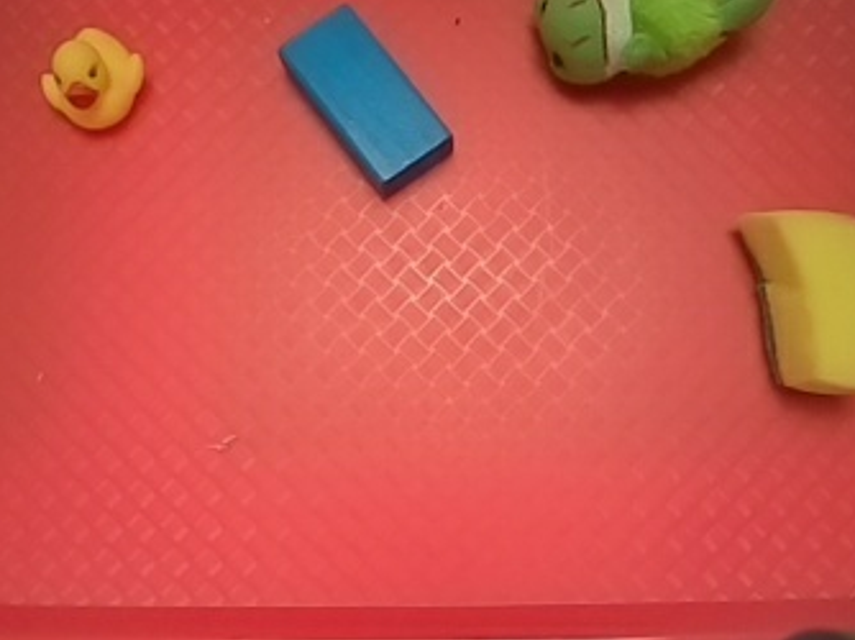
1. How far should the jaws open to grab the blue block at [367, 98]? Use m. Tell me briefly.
From the image, the width of the blue block at [367, 98] is estimated at 0.031 metres.
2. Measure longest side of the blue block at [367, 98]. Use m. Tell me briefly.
At its longest, the blue block at [367, 98] measures roughly 0.065 metres.
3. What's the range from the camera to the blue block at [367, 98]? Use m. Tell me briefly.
The blue block at [367, 98] appears at a camera distance of 0.285 metres.
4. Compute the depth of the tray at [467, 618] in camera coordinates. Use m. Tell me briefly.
The distance from the camera to the tray at [467, 618] is 0.275 metres.
